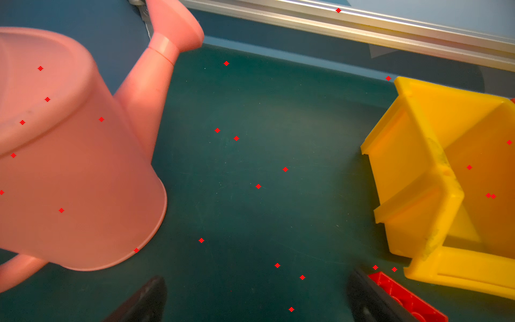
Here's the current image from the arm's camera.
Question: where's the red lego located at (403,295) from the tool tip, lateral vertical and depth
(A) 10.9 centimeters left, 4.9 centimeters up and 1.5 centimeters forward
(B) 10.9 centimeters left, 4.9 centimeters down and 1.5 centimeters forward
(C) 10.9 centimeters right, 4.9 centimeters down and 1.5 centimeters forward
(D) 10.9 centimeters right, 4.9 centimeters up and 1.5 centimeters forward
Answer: C

